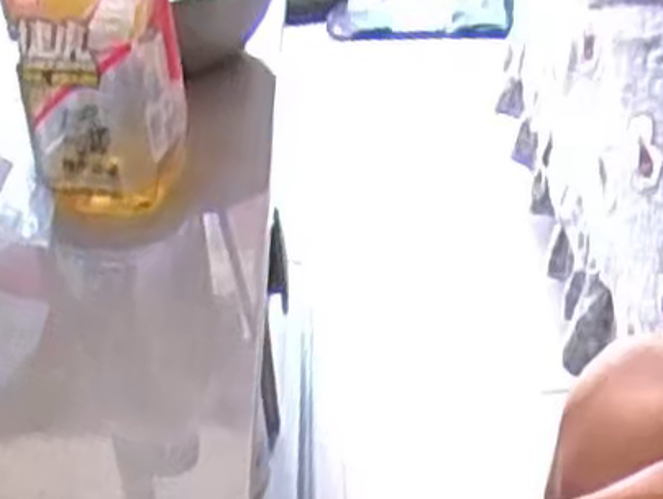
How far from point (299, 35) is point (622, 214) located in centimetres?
137.7

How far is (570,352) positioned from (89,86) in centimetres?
70.7

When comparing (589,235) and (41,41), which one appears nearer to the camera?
(41,41)

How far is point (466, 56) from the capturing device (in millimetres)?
2107

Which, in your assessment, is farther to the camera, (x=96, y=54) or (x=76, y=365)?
(x=76, y=365)

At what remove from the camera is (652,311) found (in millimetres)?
936

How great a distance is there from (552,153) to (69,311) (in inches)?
33.42

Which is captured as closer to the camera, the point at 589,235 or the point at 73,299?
the point at 73,299

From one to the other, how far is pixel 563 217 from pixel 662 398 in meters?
0.925

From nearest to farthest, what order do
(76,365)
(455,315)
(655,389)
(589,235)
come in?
(655,389) < (76,365) < (589,235) < (455,315)

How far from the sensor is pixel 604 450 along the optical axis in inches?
15.70

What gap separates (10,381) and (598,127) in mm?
631

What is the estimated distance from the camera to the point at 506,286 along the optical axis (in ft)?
5.442

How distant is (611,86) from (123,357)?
56.0 centimetres

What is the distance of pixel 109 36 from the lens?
63.9 centimetres

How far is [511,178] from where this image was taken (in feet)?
5.252

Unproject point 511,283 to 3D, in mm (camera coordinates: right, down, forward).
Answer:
(261, 49, 1652)

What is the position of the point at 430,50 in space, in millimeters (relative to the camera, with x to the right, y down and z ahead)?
(190, -383, 2178)

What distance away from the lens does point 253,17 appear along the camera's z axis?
2.818 ft

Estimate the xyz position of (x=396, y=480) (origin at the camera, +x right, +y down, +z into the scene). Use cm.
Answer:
(10.4, 36.7, 183.4)

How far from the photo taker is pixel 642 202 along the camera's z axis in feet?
3.086

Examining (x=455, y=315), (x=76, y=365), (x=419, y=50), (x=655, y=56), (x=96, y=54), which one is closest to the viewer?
(x=96, y=54)

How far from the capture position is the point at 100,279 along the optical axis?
2.256ft
